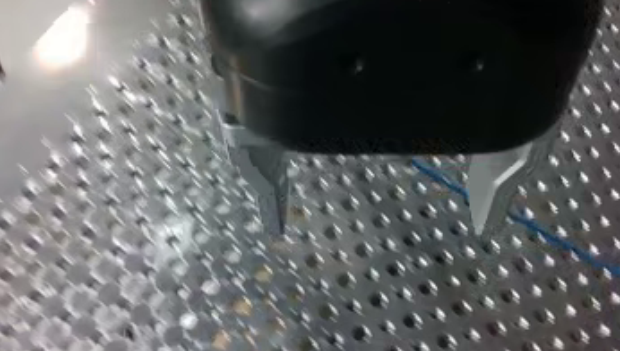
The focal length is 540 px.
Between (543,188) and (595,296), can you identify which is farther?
(543,188)

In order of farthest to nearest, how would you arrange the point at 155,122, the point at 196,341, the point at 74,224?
1. the point at 155,122
2. the point at 74,224
3. the point at 196,341

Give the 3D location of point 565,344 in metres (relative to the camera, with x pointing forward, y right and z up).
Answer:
(0.281, 0.136, -0.090)

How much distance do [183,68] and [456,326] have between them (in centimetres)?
22.3

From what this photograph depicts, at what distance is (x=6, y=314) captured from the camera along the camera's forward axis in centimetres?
28.0

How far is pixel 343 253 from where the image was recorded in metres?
0.299

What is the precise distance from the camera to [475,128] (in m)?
0.089

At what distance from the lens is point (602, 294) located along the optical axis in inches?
11.52

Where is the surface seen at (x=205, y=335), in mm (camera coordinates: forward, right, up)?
(279, -53, -82)

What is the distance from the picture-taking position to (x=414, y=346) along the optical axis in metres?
0.279

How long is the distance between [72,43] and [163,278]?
163 millimetres

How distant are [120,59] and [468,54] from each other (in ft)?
1.010

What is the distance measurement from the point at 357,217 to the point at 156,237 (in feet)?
0.364

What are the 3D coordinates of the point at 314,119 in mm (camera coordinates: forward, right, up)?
(88, 1, 9)

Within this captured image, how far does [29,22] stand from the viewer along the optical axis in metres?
0.359

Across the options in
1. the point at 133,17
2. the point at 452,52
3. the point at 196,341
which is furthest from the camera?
the point at 133,17

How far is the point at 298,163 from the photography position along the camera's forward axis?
321 mm

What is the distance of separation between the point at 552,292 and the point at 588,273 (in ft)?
0.082

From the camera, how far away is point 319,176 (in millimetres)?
318

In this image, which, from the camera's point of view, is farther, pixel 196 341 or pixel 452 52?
pixel 196 341

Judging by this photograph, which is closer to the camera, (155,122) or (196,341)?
(196,341)

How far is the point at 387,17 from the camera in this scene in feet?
0.237
